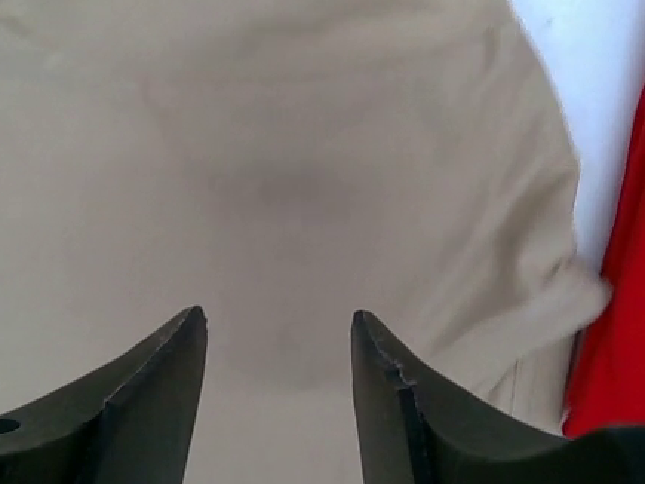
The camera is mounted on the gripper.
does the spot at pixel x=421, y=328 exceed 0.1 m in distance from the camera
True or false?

True

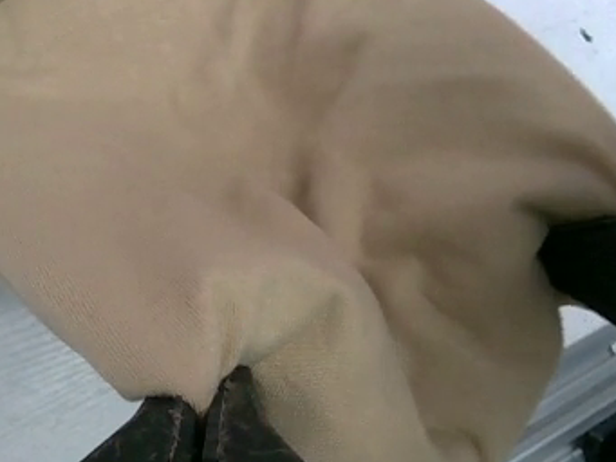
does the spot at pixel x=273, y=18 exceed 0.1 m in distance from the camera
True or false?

True

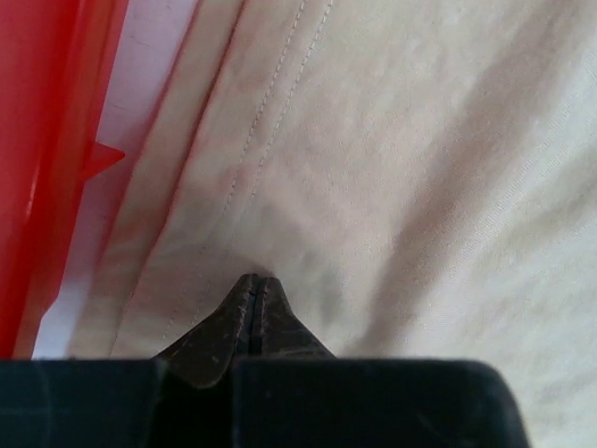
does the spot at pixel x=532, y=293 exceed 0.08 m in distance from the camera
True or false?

True

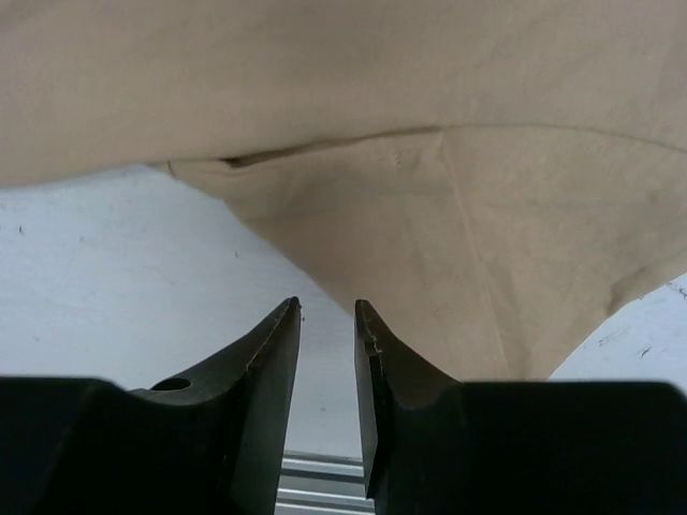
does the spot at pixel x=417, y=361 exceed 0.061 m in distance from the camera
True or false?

True

